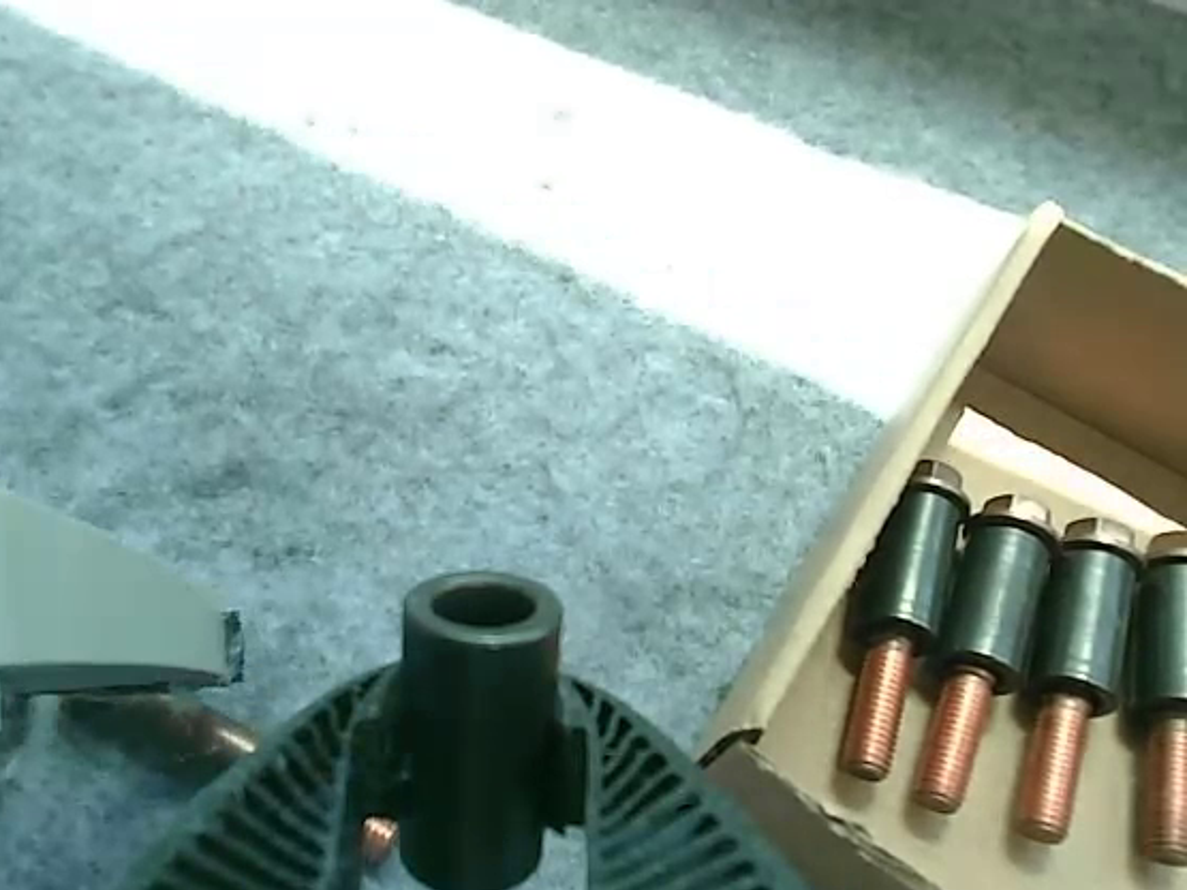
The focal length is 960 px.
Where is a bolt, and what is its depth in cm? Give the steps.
Location: (903, 582)
Edge pixels: (853, 772), (936, 462)
Size in pixels = √((936 − 853)² + (772 − 462)²) = 321 px
True size ≈ 7.4 cm
Depth = focal length × true size / size in pixels = 960 × 7.4 / 321 = 22.1 cm
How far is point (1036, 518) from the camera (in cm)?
21.7
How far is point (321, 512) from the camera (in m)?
0.220
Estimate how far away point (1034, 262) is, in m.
0.232
